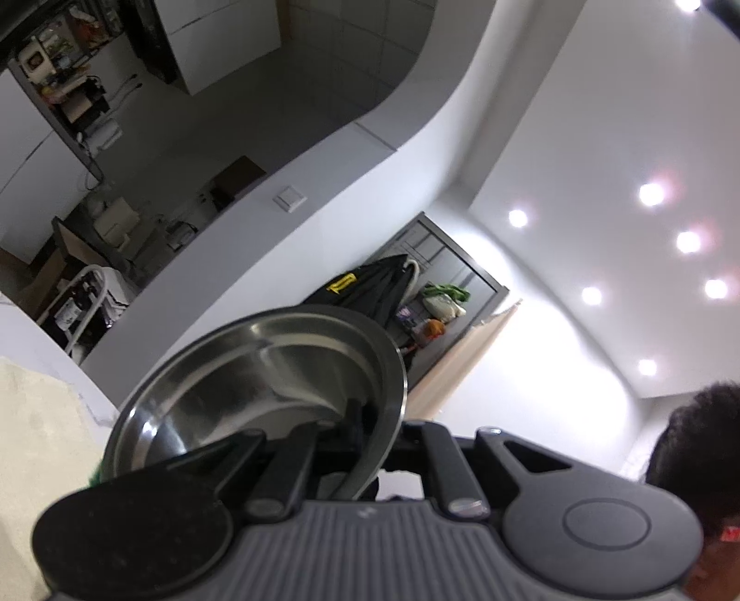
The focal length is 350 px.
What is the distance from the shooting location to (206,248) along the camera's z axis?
3.518 ft

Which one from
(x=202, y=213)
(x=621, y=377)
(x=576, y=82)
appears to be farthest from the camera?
(x=202, y=213)

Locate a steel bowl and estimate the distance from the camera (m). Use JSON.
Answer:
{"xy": [259, 384], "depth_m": 0.179}

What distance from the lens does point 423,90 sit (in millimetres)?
1156

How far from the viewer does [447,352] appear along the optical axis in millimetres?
1848

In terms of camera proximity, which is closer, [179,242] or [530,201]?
[530,201]

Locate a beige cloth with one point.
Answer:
(37, 439)

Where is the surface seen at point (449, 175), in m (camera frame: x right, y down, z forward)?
(0.499, -0.922, 1.892)

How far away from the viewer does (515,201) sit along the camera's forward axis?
70.49 inches

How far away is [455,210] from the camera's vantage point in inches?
83.83

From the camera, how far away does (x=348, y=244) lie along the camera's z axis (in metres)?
1.602

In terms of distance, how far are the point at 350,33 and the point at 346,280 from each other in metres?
1.440

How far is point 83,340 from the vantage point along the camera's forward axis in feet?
2.996

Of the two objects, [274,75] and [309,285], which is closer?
[309,285]

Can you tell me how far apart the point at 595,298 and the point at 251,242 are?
1.980 m

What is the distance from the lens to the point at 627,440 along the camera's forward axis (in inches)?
74.29

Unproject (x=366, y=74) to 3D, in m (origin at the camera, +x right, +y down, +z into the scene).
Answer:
(-0.005, -1.460, 1.581)

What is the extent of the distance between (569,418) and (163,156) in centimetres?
333.2

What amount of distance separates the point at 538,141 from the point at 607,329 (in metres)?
1.323
